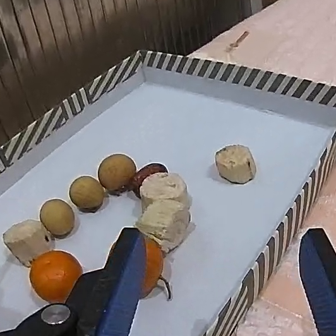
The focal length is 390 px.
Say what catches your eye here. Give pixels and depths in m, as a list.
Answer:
- striped-rim tray [252,77]: 0.323 m

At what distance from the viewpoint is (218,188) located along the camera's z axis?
0.27 metres

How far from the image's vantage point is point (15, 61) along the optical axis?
0.44m

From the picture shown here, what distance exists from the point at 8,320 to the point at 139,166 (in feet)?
0.50

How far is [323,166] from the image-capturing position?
0.750 ft

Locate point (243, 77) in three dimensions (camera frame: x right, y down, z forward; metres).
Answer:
(0.065, -0.079, 0.329)

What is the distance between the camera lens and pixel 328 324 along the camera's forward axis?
82mm

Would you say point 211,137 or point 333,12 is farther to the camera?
point 333,12

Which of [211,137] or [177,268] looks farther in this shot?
[211,137]

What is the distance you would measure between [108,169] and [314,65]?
25.3 centimetres

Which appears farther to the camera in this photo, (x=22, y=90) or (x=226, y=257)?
(x=22, y=90)

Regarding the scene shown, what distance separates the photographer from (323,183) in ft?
0.80

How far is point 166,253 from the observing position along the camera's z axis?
236 mm

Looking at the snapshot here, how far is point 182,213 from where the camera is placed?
9.36 inches

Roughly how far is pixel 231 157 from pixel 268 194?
0.04 meters

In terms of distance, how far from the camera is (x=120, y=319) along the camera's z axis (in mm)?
87

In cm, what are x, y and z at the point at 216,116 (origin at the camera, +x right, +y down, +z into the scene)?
(4.3, -4.5, 33.8)

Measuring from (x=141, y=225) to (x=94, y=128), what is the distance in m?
0.16
